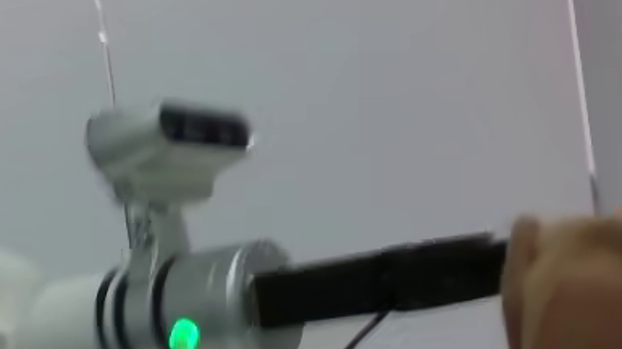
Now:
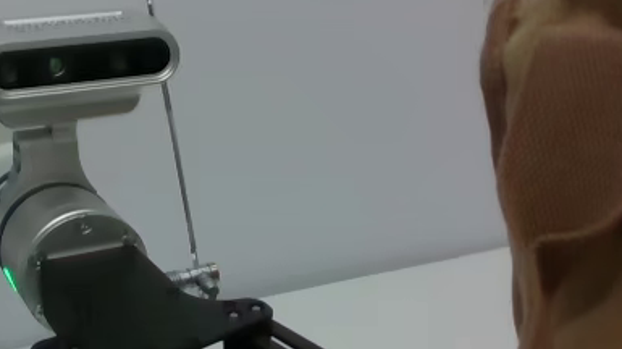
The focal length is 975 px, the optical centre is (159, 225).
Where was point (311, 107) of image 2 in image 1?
hidden
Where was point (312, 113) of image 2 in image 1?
hidden
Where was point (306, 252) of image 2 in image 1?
out of view
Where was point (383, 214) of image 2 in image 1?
out of view
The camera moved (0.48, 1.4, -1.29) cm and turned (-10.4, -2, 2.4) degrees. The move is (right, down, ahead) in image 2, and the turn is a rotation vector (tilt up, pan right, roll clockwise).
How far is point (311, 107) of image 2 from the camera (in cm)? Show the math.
Match in image 1: hidden, so can't triangulate
Depth ~ 86.3 cm
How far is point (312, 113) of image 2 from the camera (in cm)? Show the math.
Match in image 1: hidden, so can't triangulate
Depth ~ 86.5 cm
